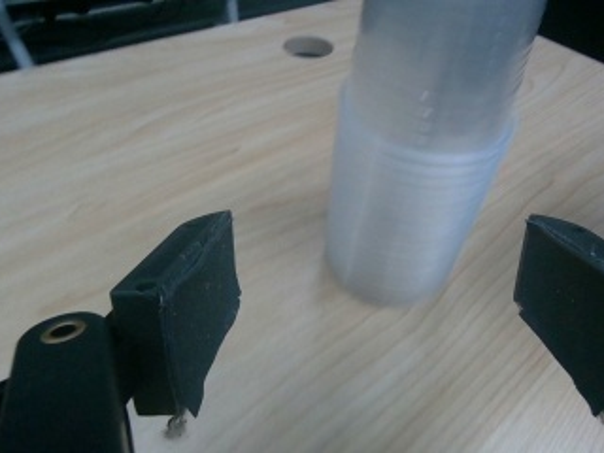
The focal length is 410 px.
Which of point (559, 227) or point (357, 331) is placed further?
point (357, 331)

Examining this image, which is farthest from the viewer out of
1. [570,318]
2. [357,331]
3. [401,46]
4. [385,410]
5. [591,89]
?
[591,89]

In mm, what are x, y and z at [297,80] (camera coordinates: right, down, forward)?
(-3, -129, 363)

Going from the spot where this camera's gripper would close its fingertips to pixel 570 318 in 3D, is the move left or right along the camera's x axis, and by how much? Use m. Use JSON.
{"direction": "right", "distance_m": 0.033}

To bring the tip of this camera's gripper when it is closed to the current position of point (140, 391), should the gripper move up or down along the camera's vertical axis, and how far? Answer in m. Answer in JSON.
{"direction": "down", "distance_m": 0.021}

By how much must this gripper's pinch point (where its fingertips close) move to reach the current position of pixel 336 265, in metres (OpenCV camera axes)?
(-0.002, 0.013, 0.101)

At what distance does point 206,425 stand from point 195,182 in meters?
0.152

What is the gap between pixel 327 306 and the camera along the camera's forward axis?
0.208 metres

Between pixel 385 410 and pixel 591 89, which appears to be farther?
pixel 591 89

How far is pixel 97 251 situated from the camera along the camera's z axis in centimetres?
23.3

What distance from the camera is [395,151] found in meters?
0.144

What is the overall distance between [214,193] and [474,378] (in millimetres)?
182

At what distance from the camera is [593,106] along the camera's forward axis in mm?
346

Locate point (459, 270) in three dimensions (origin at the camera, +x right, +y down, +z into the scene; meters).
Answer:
(0.089, 0.025, 0.223)

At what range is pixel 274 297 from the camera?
21.3 centimetres

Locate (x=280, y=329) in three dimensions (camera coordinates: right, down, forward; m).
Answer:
(-0.010, 0.050, 0.200)

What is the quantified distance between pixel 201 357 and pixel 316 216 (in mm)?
176

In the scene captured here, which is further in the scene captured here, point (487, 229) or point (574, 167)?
point (574, 167)

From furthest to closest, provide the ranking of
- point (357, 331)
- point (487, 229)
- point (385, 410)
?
point (487, 229) > point (357, 331) > point (385, 410)

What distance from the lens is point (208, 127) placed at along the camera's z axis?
0.312 meters

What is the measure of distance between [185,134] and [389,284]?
0.634 ft

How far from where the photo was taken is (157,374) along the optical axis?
7.1 cm

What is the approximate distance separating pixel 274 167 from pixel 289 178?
0.051ft

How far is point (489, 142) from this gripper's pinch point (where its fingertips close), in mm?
67

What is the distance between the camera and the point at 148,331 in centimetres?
6.9

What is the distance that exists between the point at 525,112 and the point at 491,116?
0.815 ft

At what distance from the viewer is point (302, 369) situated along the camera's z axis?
18.7cm
